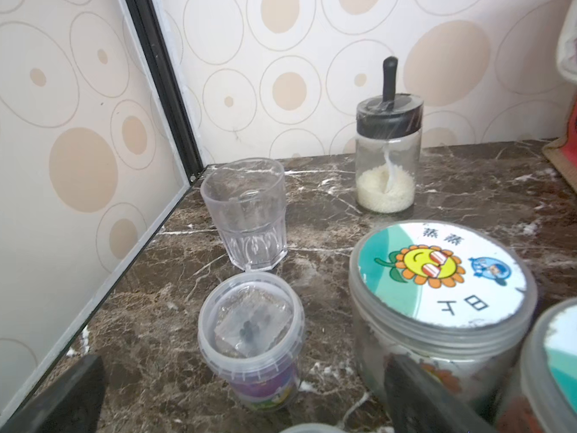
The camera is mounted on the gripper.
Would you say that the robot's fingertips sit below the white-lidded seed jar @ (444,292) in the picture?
yes
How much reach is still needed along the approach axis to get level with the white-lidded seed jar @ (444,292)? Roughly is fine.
4 centimetres
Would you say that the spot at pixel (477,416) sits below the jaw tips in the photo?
yes
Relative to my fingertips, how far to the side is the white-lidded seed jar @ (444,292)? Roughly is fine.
10 centimetres to the right
